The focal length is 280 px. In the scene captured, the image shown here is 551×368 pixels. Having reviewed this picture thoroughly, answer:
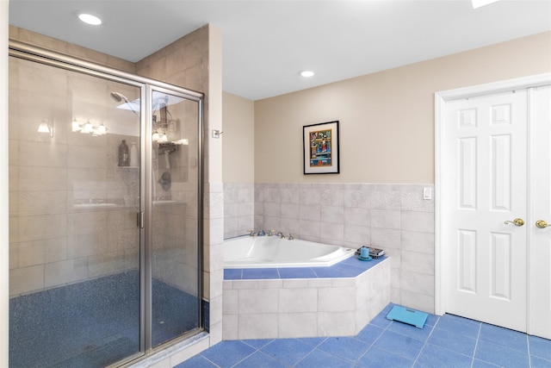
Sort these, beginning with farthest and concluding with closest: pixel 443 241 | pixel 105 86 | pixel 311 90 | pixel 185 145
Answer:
pixel 311 90, pixel 443 241, pixel 185 145, pixel 105 86

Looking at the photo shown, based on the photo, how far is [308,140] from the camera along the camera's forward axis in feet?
11.4

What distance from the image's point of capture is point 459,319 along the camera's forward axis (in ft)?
8.27

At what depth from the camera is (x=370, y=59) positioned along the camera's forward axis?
2660mm

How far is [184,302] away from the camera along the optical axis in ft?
6.73

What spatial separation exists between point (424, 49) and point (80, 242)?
2.98 m

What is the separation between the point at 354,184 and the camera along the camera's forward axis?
3.10 meters

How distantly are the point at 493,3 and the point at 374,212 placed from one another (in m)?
1.89

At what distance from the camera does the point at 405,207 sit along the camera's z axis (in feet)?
9.01

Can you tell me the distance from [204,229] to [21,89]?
132cm

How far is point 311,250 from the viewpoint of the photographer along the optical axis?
3.26 meters

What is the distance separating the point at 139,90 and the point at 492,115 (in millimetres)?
2818

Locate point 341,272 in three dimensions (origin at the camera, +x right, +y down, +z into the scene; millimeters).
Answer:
(566, 762, 2393)

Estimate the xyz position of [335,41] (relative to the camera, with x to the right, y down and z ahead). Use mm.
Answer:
(500, -1187, 2328)

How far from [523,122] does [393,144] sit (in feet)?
3.28

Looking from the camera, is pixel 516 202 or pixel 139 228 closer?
pixel 139 228

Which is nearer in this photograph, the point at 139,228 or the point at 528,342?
the point at 139,228

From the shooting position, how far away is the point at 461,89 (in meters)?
2.45

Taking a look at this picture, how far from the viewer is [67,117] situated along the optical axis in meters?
1.54

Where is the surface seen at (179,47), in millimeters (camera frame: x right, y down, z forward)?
(-794, -1125, 2305)

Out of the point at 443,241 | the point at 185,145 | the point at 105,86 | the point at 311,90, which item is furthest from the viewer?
the point at 311,90

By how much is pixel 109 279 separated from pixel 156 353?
0.60m

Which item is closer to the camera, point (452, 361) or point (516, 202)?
point (452, 361)
